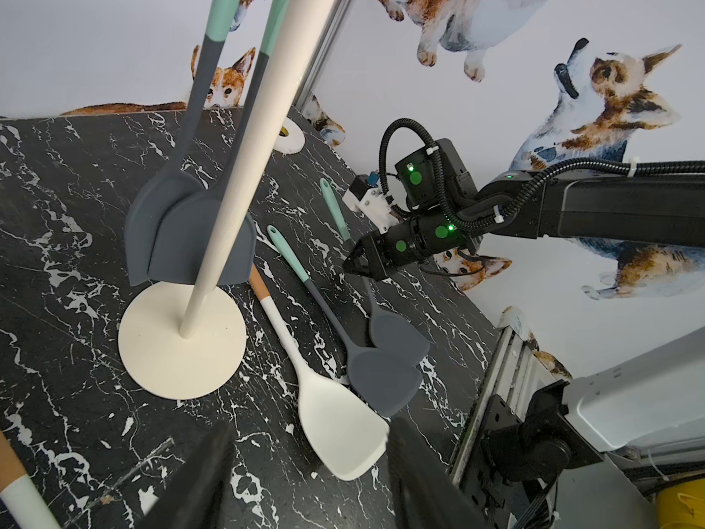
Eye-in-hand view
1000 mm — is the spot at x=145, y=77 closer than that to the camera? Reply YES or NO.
YES

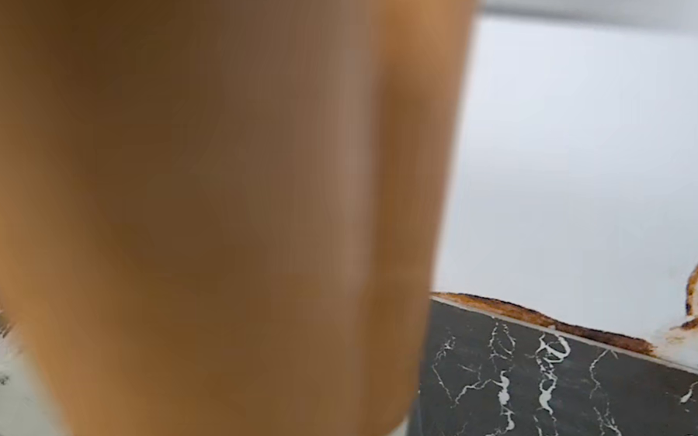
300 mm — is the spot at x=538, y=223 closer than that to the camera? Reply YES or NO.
NO

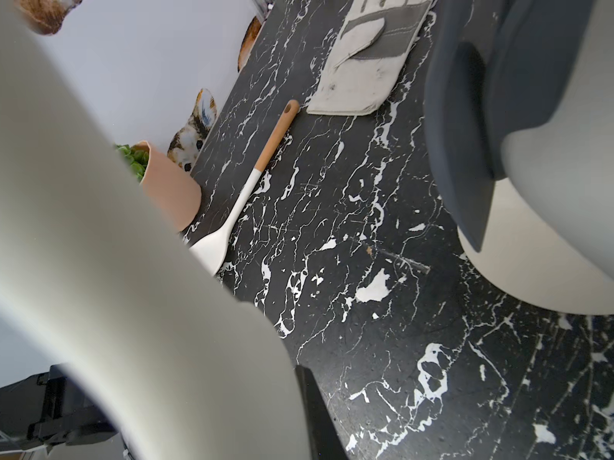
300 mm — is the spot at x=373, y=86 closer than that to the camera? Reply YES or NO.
NO

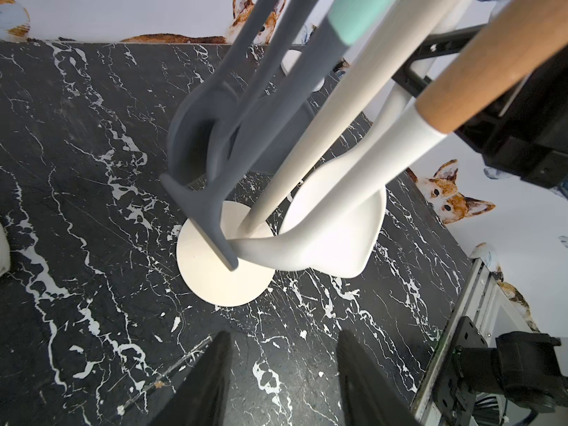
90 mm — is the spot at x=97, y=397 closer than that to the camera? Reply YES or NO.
NO

